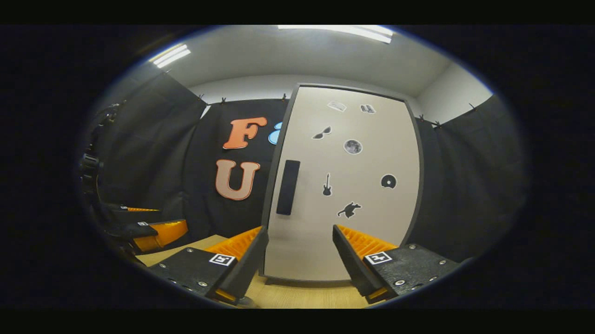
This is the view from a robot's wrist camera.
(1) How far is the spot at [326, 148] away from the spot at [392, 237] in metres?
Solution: roughly 0.277 m
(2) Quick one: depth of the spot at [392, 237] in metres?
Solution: Around 0.250 m.
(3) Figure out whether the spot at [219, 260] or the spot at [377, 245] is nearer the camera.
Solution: It looks like the spot at [219, 260] is nearer.
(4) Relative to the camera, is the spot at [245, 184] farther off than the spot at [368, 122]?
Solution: yes
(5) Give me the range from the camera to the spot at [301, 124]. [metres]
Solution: Approximately 0.336 m.
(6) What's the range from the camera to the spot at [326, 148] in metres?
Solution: Roughly 0.320 m from the viewpoint.
